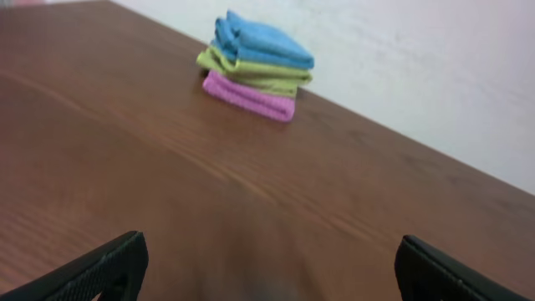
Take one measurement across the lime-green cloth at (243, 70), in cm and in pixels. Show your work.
Real size: about 18.0 cm
Edge pixels: (197, 59), (299, 85)
Apparent size = sqrt((299 - 197)^2 + (85 - 59)^2) = 105 px
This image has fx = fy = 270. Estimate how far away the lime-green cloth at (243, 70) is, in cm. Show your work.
Distance = focal length * real size / apparent size = 270 * 18.0 / 105 = 46.3 cm
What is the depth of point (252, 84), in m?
0.452
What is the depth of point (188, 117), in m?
0.378
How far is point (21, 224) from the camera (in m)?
0.203
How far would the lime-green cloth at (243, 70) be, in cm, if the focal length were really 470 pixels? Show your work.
Distance = focal length * real size / apparent size = 470 * 18.0 / 105 = 80.6 cm
